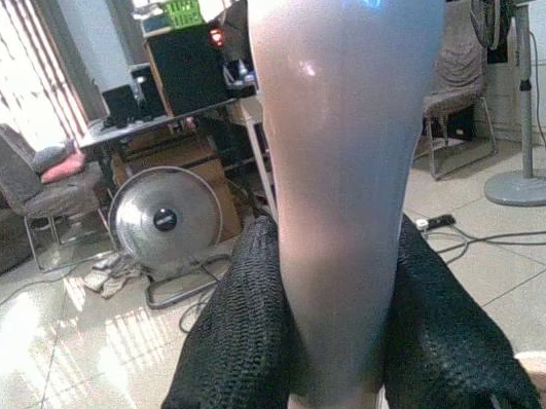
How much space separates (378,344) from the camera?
2.80 inches

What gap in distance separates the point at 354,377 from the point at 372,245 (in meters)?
0.03

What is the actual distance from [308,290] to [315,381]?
0.062 feet

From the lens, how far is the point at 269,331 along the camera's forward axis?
0.197 ft

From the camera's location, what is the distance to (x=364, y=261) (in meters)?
0.06

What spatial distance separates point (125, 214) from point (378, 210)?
5.291 feet

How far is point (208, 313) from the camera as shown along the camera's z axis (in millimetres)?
67

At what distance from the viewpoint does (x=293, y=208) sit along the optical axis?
0.06 m

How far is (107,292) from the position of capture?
1.78 m

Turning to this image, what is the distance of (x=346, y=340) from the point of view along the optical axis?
0.07 metres

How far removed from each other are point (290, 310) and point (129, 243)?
159.9 centimetres

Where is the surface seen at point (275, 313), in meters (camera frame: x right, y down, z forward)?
(0.000, 0.016, 0.063)

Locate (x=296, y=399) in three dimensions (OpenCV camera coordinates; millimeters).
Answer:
(4, 35, 74)

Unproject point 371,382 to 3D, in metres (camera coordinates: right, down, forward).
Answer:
(0.018, 0.033, 0.077)

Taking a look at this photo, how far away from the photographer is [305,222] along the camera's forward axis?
0.06m

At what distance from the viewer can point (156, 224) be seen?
5.106ft
